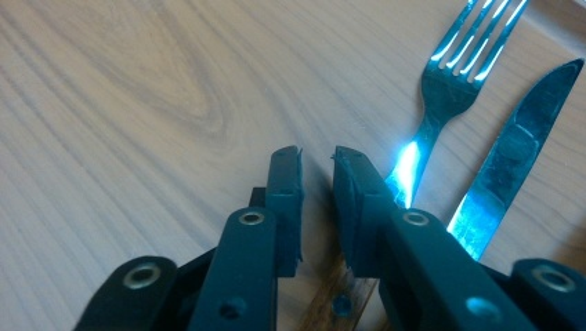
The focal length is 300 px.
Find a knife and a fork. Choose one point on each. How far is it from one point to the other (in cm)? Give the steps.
Knife: at (516, 149), depth ≈ 11.2 cm
Fork: at (451, 91), depth ≈ 12.2 cm
Gap across the image ≈ 3.1 cm
Depth gap = 12.2 - 11.2 = 1.0 cm
Total distance = √(gap across the image² + depth gap²) = √(3.1² + 1.0²) = 3.3 cm
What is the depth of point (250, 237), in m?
0.063
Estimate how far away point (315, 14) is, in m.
0.135
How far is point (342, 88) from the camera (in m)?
0.124
